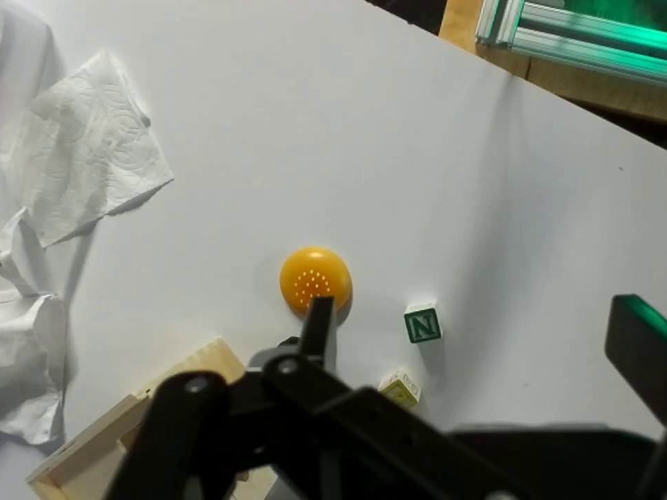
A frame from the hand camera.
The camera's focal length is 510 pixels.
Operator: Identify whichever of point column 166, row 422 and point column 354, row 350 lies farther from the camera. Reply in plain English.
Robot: Point column 354, row 350 is further.
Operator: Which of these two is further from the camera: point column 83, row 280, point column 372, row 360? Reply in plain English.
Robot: The farther one is point column 83, row 280.
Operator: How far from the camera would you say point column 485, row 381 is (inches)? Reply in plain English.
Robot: The depth is 18.9 inches.
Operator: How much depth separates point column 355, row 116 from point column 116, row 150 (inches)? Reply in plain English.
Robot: It's 3.0 inches deeper.
